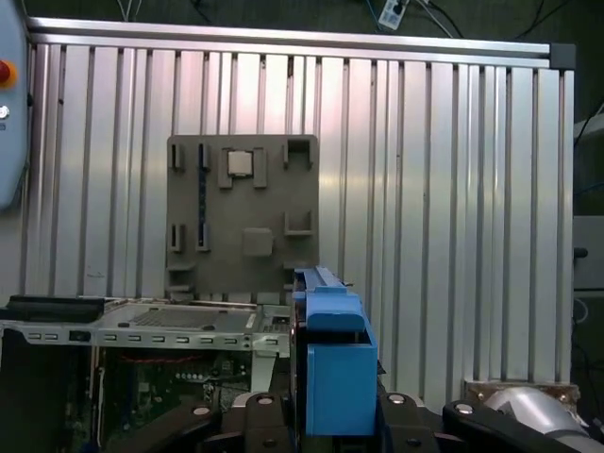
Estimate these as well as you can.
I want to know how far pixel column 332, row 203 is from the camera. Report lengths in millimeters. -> approx. 530 millimeters
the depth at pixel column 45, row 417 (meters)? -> approx. 0.442 meters
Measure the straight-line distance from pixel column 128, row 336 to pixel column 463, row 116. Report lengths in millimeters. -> approx. 515 millimeters
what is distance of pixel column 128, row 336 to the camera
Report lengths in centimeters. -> approx. 34.2 centimeters
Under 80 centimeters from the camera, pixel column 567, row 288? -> yes
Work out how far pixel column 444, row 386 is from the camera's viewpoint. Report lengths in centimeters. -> approx. 52.7 centimeters
